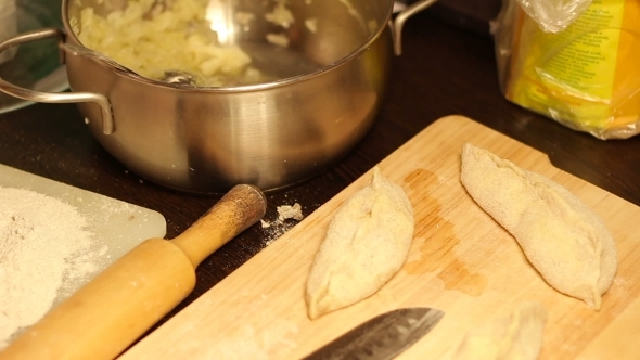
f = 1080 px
Check whether the width of the rolling pin handle at (222, 222) is under 0.4 inches.
Answer:
No
Tell me the distance from the camera to the rolling pin handle at (222, 222).
Answer:
About 27.2 inches
